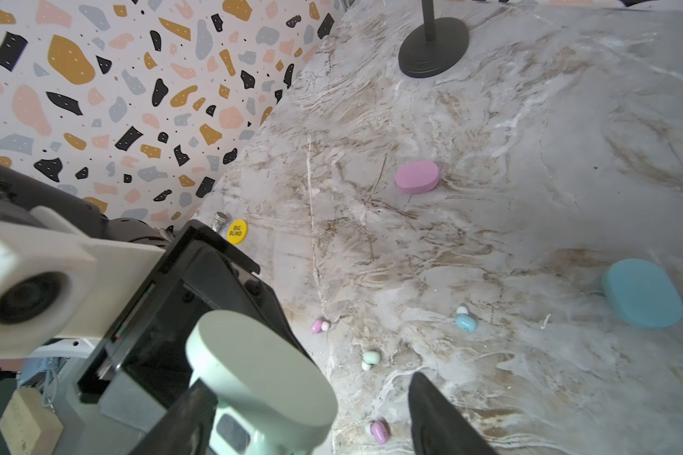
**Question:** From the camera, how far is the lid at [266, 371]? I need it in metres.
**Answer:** 0.090

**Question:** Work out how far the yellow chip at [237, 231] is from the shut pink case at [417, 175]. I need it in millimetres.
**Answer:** 353

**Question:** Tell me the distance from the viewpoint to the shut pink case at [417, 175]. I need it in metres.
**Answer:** 0.390

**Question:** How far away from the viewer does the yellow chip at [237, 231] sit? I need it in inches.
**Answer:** 21.7

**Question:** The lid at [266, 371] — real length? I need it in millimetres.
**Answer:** 54

